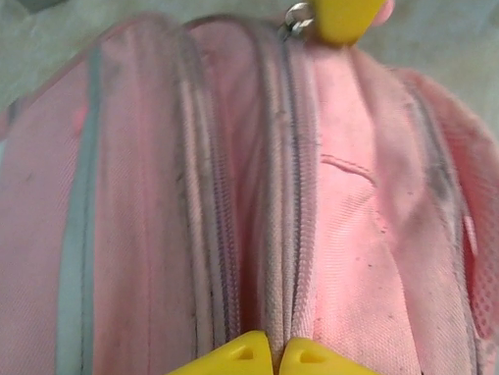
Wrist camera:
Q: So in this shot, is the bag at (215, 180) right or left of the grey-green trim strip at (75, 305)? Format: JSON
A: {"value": "right"}
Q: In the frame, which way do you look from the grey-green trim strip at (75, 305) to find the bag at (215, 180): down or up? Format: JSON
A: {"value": "up"}
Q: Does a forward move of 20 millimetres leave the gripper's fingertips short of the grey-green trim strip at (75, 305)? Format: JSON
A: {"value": true}
